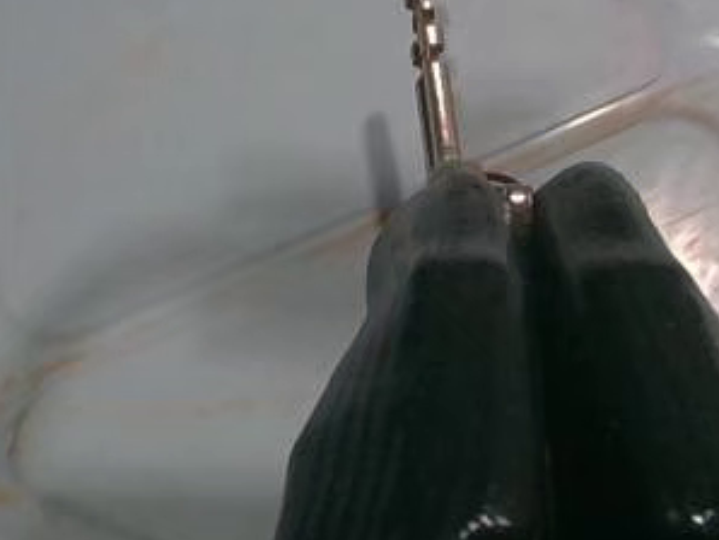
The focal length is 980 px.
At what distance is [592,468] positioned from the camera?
0.213ft

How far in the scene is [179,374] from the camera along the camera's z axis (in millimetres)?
118

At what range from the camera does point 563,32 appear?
0.455 feet

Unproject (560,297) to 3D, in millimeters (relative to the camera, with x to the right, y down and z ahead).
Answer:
(16, 2, 75)

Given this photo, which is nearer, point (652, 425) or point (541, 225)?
point (652, 425)

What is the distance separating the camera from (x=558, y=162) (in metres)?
0.127

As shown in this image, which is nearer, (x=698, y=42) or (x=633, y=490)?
(x=633, y=490)

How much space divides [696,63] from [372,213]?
0.052m

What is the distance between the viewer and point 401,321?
0.070m

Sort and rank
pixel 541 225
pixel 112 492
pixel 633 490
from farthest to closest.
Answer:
pixel 112 492
pixel 541 225
pixel 633 490

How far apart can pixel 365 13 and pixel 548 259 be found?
0.076 meters

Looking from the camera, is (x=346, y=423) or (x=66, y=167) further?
(x=66, y=167)

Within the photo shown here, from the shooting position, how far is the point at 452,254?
7.5 centimetres

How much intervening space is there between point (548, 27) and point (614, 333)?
8.2 centimetres

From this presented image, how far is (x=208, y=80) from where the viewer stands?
5.47 inches

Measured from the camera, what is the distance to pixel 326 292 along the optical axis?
0.121 m

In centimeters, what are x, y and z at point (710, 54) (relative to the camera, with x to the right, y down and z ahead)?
(5.1, -3.1, 13.5)

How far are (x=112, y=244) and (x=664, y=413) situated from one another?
0.083 m

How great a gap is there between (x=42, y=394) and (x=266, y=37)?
0.193 feet

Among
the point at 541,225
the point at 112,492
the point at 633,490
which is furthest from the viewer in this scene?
the point at 112,492

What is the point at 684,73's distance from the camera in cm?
13.4

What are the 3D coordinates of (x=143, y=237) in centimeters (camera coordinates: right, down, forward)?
(-2.8, -0.4, 12.7)
